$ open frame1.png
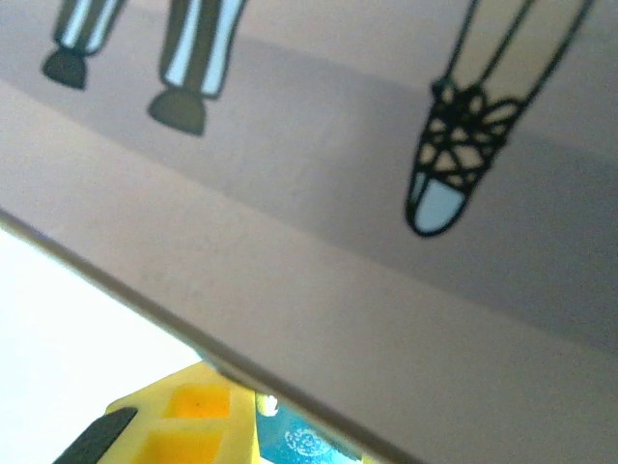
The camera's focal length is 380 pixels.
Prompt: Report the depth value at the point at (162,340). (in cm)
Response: 14

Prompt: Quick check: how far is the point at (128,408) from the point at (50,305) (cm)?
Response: 13

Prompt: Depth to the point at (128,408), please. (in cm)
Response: 6

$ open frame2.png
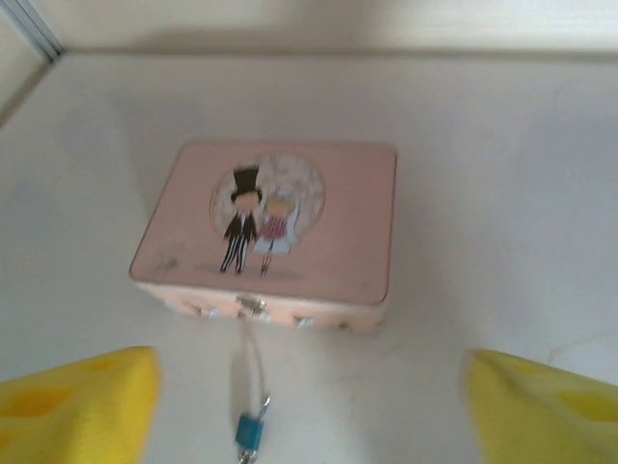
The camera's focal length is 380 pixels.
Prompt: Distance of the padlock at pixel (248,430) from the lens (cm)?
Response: 34

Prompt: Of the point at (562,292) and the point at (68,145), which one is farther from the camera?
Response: point at (68,145)

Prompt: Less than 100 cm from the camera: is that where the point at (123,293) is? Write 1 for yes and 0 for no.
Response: 1

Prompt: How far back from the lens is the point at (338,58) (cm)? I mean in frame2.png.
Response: 61

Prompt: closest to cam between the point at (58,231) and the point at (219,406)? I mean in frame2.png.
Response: point at (219,406)

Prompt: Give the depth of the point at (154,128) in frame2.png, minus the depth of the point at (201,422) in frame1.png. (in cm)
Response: 53

